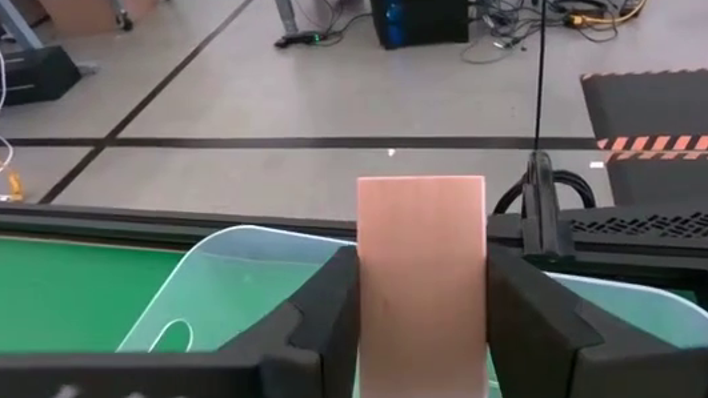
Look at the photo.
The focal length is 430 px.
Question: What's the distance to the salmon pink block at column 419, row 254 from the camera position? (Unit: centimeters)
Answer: Maybe 9.7 cm.

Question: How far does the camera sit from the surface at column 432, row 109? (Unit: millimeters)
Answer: 1823 mm or so.

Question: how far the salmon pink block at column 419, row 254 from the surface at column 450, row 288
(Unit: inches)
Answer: Just about 0.4 in.

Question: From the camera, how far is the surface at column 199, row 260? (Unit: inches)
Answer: It's roughly 7.4 in from the lens.

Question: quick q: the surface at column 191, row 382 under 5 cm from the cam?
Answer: Yes.

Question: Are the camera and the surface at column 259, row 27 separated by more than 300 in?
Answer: No.

